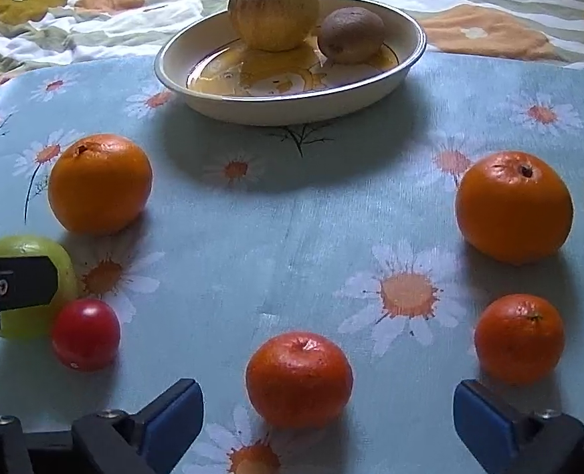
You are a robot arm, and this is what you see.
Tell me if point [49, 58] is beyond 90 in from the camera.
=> no
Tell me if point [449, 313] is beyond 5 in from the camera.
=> yes
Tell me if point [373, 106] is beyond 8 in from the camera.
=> yes
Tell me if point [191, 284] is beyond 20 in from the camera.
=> no
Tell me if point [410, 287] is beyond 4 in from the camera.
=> yes
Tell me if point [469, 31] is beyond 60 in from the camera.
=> no
